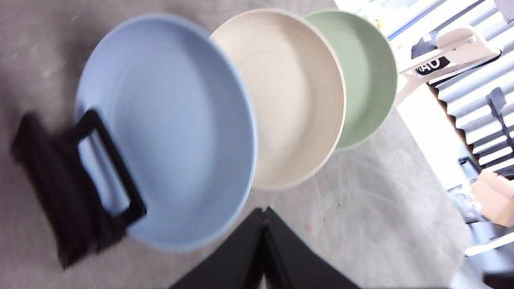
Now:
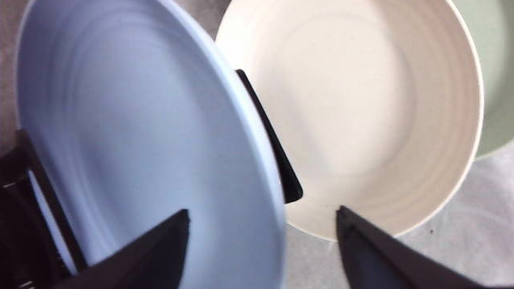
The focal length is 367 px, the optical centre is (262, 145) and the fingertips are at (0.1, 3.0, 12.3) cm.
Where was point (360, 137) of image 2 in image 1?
[286, 122]
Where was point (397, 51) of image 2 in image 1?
[304, 72]
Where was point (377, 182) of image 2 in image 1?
[298, 148]
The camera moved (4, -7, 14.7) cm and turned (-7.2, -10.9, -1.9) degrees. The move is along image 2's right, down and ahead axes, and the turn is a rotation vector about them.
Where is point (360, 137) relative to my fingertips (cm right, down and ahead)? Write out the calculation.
Match in image 1: (286, 122)
Lens distortion: small
Without the rotation = (286, 122) rotated by (7.2, 10.9, 1.9) degrees = (361, 76)
Parallax in y = 76 - 137 = -61 px
Pixels from centre = 76 - 145 = -69 px
Depth = (focal length * move down - pixels from centre * move ahead) / parallax = (367 * (-7) - (-69) * 14.7) / (-61) = (-2569 - (-1014.3)) / (-61) = -1554.7 / (-61) = 25.5 cm
Right of the camera = (x - centre x) * depth / focal length = (360 - 262) * 25.5 / 367 = 6.8 cm
Down from the camera = (y - centre y) * depth / focal length = (137 - 145) * 25.5 / 367 = -0.6 cm
Offset = (right, down, depth) - fingertips = (6.8, -0.6, 25.5) - (0.1, 3.0, 12.3) = (6.7, -3.6, 13.2) cm
Between the fingers? no
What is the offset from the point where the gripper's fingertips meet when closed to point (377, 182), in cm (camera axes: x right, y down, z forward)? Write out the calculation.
Match in image 1: (298, 148)
Lens distortion: small
Without the rotation = (298, 148) rotated by (7.2, 10.9, 1.9) degrees = (372, 103)
Parallax in y = 103 - 182 = -79 px
Pixels from centre = 103 - 145 = -42 px
Depth = (focal length * move down - pixels from centre * move ahead) / parallax = (367 * (-7) - (-42) * 14.7) / (-79) = (-2569 - (-617.4)) / (-79) = -1951.6 / (-79) = 24.7 cm
Right of the camera = (x - centre x) * depth / focal length = (377 - 262) * 24.7 / 367 = 7.7 cm
Down from the camera = (y - centre y) * depth / focal length = (182 - 145) * 24.7 / 367 = 2.5 cm
Offset = (right, down, depth) - fingertips = (7.7, 2.5, 24.7) - (0.1, 3.0, 12.3) = (7.6, -0.5, 12.4) cm
Between the fingers? no
